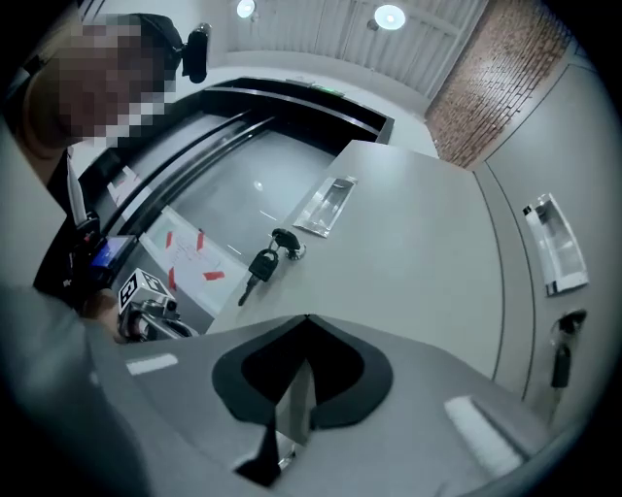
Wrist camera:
[request] Distance of the surface at column 244, row 144 from the lens? Don't use digits.
[reply] Eighty-five centimetres
[request] Distance of the surface at column 293, row 180 from the lens? Don't use digits.
[reply] Seventy-seven centimetres
[request] Distance of the surface at column 280, row 147 from the lens? Don't use digits.
[reply] Eighty-nine centimetres
